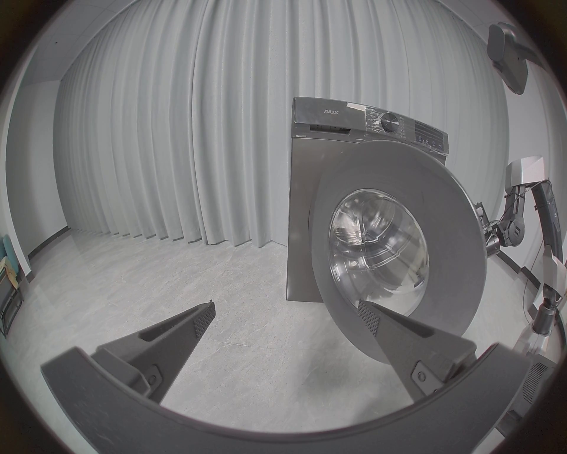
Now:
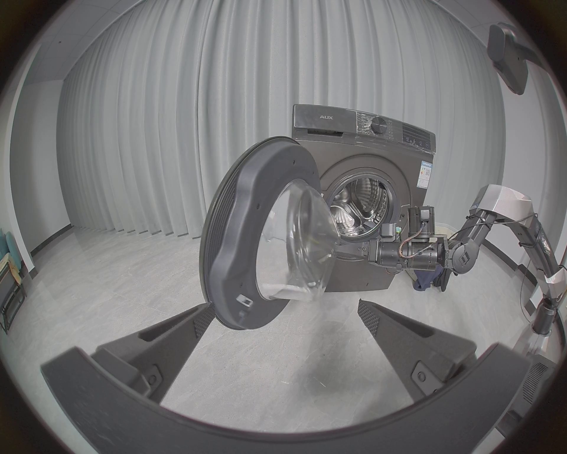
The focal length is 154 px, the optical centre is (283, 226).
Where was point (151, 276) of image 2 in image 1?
[145, 284]
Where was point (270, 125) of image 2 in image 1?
[269, 124]
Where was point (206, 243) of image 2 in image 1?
moved
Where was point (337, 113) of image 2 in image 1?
[344, 108]
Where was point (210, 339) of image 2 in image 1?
[205, 354]
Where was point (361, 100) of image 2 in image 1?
[365, 97]
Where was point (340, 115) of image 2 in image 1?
[347, 110]
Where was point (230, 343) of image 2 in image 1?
[226, 360]
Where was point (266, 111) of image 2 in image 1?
[264, 108]
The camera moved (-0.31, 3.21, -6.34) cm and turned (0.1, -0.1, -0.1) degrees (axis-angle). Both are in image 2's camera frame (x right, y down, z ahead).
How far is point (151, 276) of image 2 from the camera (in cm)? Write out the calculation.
In image 1: (145, 284)
Lens distortion: too large to triangulate
Depth by eye ≈ 78.9 cm
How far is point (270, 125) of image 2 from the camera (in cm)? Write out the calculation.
In image 1: (269, 124)
Lens distortion: too large to triangulate
Depth by eye ≈ 91.3 cm
